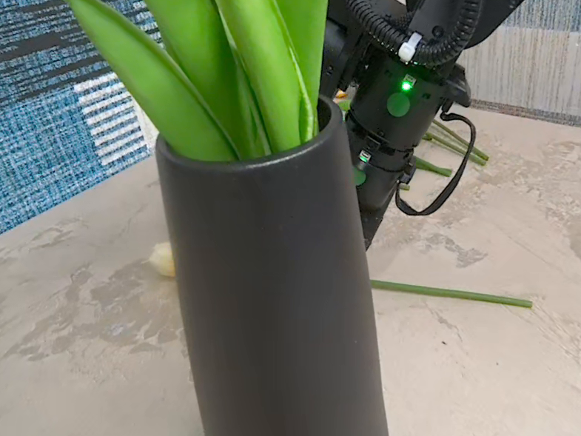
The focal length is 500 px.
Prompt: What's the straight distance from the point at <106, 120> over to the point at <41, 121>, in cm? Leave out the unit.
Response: 8.2

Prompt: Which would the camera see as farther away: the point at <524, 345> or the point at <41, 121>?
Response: point at <41, 121>

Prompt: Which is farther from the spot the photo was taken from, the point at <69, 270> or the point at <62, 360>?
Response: point at <69, 270>

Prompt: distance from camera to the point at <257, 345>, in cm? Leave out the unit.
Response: 19.7

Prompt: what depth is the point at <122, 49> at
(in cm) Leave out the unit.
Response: 15.9

